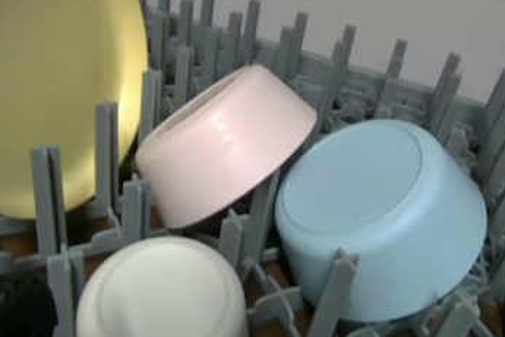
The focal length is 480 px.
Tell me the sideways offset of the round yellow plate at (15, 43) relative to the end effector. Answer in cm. Left: 14.8 cm
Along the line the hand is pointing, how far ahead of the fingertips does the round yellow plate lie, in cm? 19.6 cm
